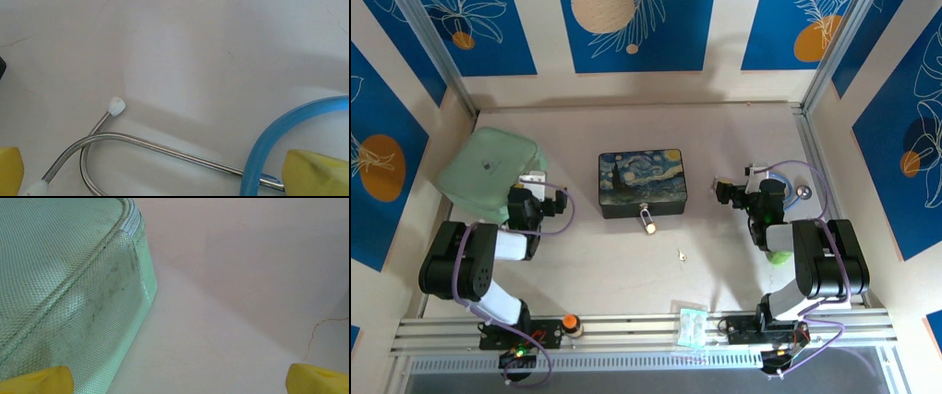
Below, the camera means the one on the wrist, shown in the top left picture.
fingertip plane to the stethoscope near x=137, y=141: 61 millimeters
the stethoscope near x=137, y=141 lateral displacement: 9 millimeters to the left
